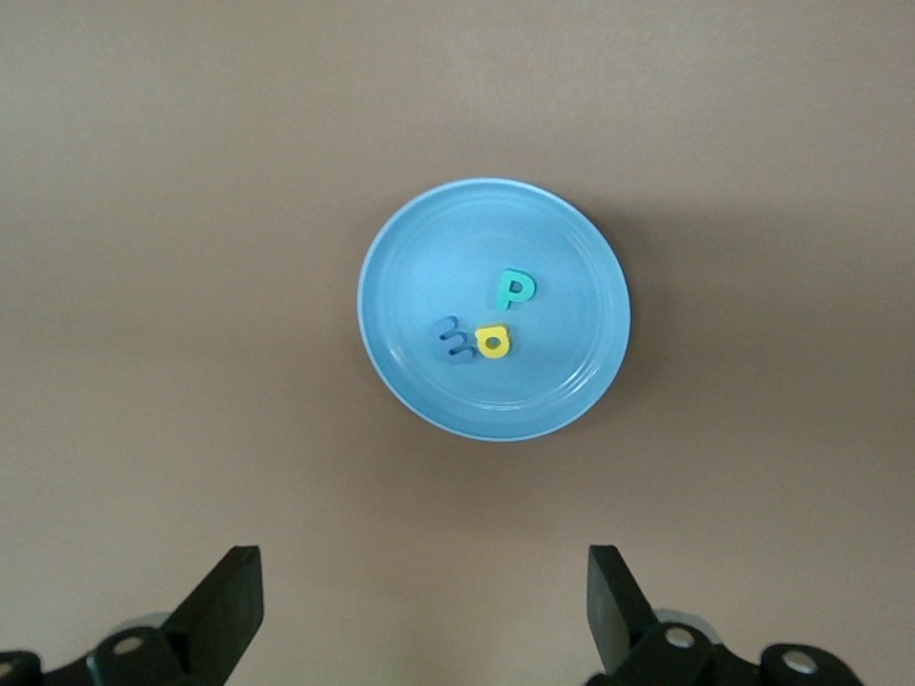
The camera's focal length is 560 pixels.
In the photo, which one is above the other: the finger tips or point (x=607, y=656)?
The finger tips
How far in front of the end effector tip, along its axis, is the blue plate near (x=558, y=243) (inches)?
Approx. 9.1 in
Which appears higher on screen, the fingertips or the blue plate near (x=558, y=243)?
The blue plate near (x=558, y=243)
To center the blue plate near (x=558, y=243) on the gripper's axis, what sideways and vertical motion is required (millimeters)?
77 mm right, 116 mm up
